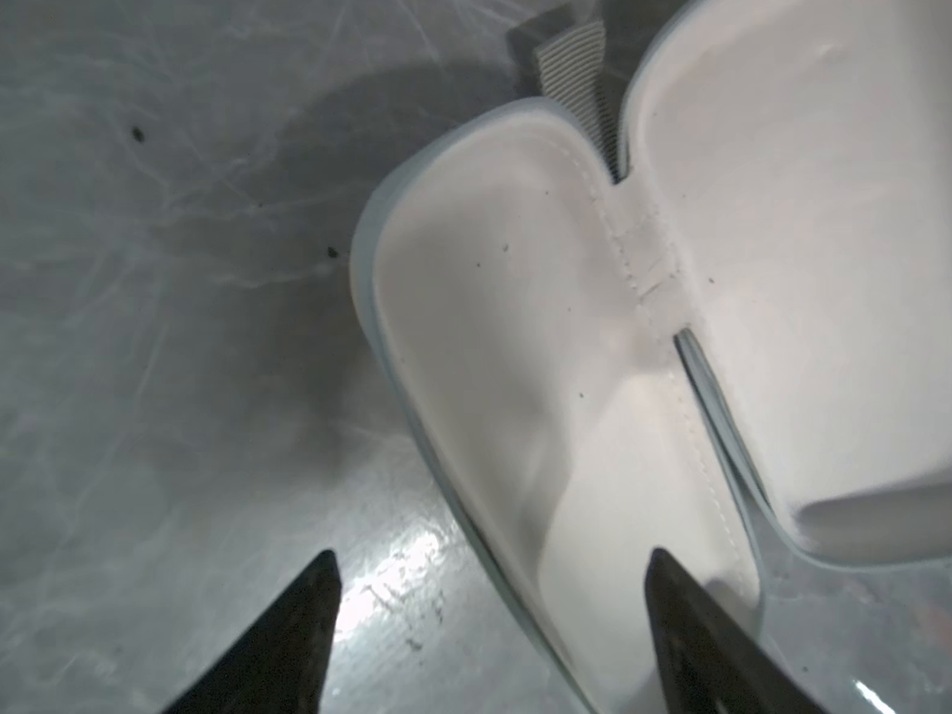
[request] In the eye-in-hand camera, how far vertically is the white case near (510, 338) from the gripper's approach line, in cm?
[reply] 3.5 cm up.
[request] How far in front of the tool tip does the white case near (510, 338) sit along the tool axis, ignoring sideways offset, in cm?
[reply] Approx. 4.4 cm.
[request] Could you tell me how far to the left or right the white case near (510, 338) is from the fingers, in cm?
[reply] 0.7 cm right.
